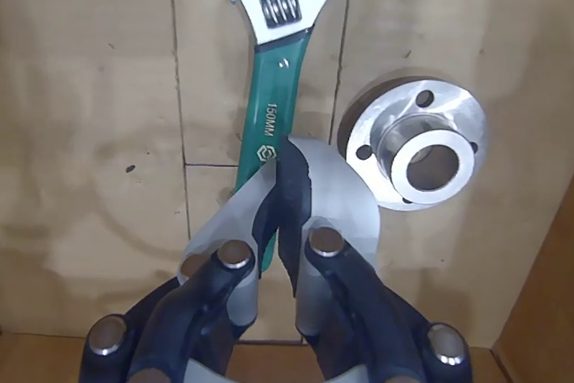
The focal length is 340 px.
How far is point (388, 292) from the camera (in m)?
0.075
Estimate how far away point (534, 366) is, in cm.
17.0
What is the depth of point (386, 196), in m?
0.147
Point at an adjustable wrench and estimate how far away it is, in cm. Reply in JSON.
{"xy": [287, 11], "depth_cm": 12.1}
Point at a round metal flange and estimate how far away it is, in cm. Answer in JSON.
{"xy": [416, 143], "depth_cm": 12.3}
